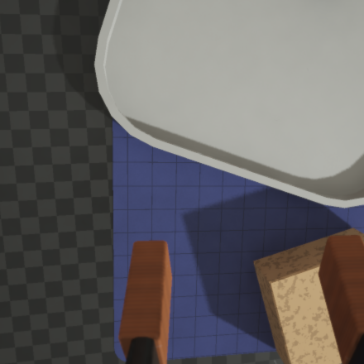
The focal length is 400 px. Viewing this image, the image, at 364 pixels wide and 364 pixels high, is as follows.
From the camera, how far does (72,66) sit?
20.0 centimetres

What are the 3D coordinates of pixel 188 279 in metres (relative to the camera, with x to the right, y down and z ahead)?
(0.004, 0.056, 0.229)

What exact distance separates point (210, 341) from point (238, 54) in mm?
166

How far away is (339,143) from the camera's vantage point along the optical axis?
22.0 centimetres

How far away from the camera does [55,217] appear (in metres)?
0.214

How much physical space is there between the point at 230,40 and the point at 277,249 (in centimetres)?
12.1

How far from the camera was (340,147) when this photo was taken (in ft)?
0.724

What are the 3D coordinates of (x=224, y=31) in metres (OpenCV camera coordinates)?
(0.022, -0.077, 0.202)

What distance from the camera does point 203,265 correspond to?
0.228 metres

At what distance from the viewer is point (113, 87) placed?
20.1 centimetres

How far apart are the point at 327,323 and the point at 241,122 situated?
119 millimetres

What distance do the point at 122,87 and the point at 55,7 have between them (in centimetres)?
4.8

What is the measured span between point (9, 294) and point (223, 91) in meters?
0.157

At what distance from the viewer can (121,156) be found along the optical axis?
0.211 metres

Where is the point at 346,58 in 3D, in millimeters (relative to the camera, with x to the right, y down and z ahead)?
(90, -68, 211)

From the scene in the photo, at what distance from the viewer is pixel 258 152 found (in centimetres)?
21.6

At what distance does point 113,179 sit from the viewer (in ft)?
0.698
